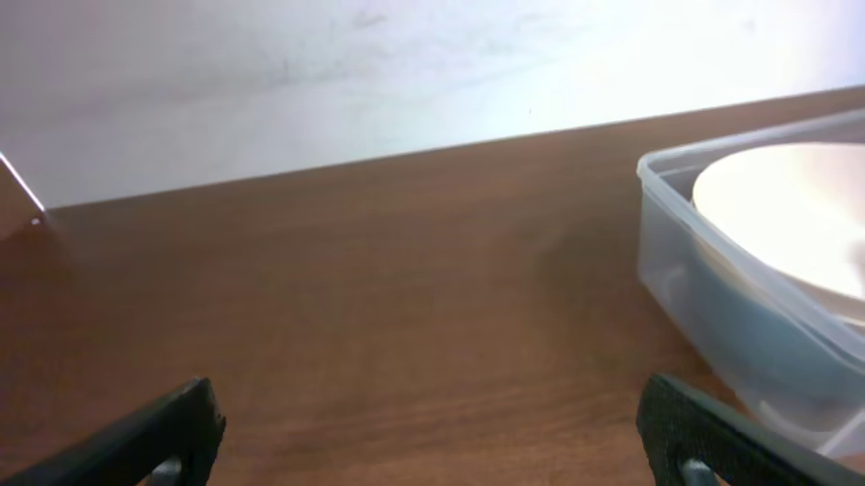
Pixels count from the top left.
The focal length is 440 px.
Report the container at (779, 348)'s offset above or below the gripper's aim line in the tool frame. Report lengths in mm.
69 mm down

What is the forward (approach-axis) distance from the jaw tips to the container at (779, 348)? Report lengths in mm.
100 mm

